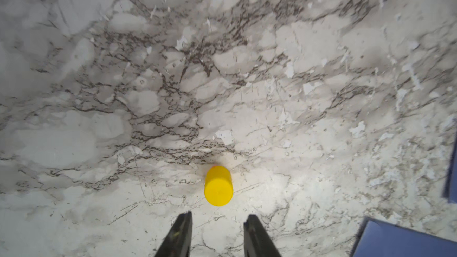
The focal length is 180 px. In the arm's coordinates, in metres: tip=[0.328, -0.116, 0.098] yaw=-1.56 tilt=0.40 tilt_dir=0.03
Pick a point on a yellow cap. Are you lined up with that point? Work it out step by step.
Yellow cap: pixel (219, 191)
Where the gripper would land: (216, 180)
Gap right in the picture: about 0.003 m
Gap up in the picture: about -0.009 m
Picture right, in the arm's axes = (cos(yaw), sin(yaw)) = (cos(-1.56), sin(-1.56)) = (0.011, -1.000)
Picture up, in the arm's axes = (-sin(yaw), cos(yaw)) = (1.000, 0.011)
Move = gap right * picture right + gap up * picture up = 0.003 * (0.011, -1.000) + (-0.009) * (1.000, 0.011) = (-0.009, -0.003) m
Goal = tip + move = (0.328, -0.116) + (-0.009, -0.003) = (0.319, -0.119) m
Length of the move = sqrt((-0.009)^2 + (-0.003)^2) = 0.009 m
Lined up (within 0.02 m)? 0.009 < 0.02, so yes
